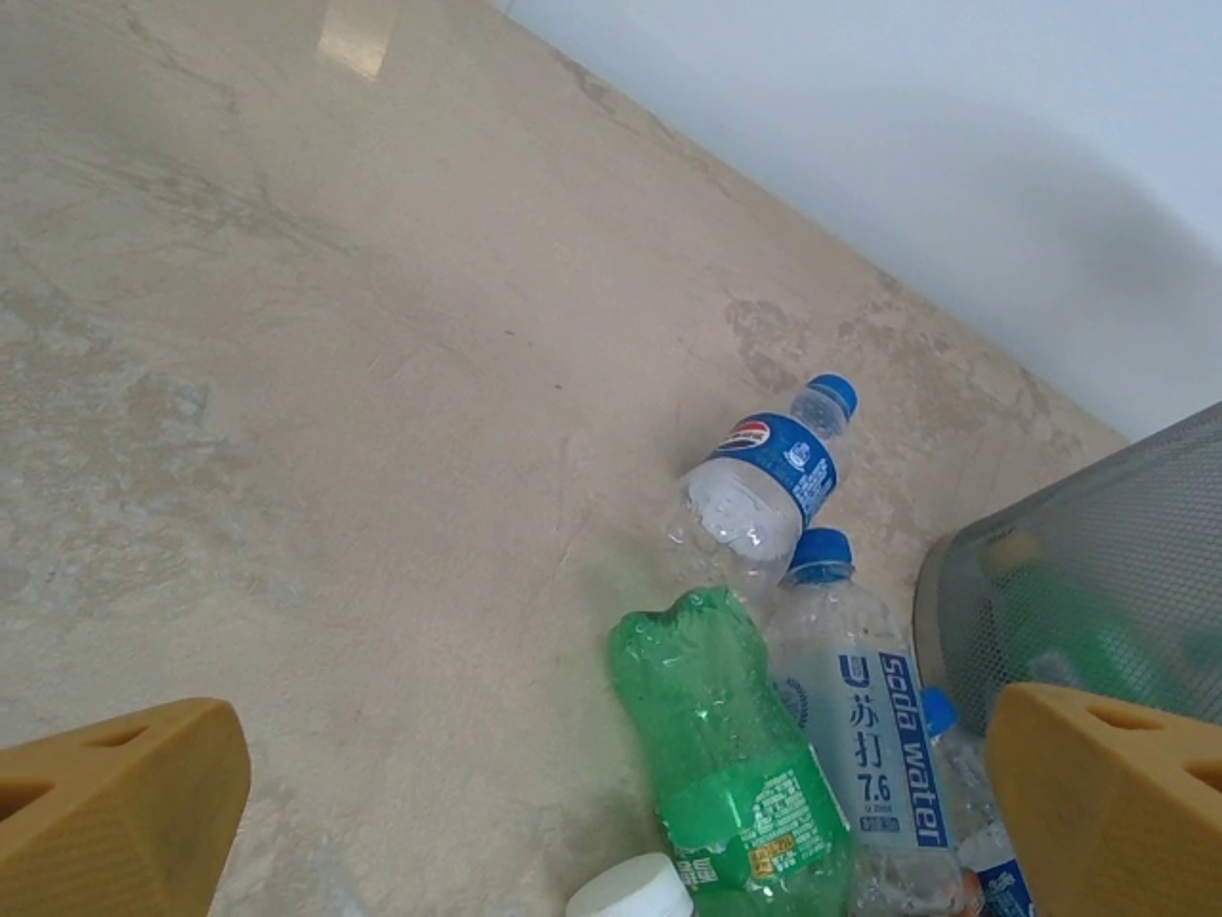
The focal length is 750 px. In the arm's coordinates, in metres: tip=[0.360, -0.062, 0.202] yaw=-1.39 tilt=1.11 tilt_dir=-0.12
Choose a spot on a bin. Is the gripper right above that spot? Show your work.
Bin: pixel (1108, 574)
Spot straight below the gripper: (294, 841)
Error right in the picture ≈ 0.312 m
Error up in the picture ≈ 0.119 m
Picture right, in the arm's axes = (cos(yaw), sin(yaw)) = (cos(-1.39), sin(-1.39)) = (0.180, -0.984)
Picture up, in the arm's axes = (-sin(yaw), cos(yaw)) = (0.984, 0.180)
Move = error right × picture right + error up × picture up = 0.312 × (0.180, -0.984) + 0.119 × (0.984, 0.180) = (0.173, -0.286) m
Goal = tip + move = (0.360, -0.062) + (0.173, -0.286) = (0.533, -0.348) m
Distance to move = √(0.173² + (-0.286)²) = 0.334 m
Lined up (within 0.02 m)? 0.334 ≥ 0.02, so no
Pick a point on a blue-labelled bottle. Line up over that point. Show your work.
Blue-labelled bottle: pixel (755, 488)
Spot straight below the gripper: (294, 841)
Error right in the picture ≈ 0.151 m
Error up in the picture ≈ 0.142 m
Picture right, in the arm's axes = (cos(yaw), sin(yaw)) = (cos(-1.39), sin(-1.39)) = (0.180, -0.984)
Picture up, in the arm's axes = (-sin(yaw), cos(yaw)) = (0.984, 0.180)
Move = error right × picture right + error up × picture up = 0.151 × (0.180, -0.984) + 0.142 × (0.984, 0.180) = (0.167, -0.123) m
Goal = tip + move = (0.360, -0.062) + (0.167, -0.123) = (0.527, -0.185) m
Distance to move = √(0.167² + (-0.123)²) = 0.207 m
Lined up to begin with (within 0.02 m)? 0.207 ≥ 0.02, so no
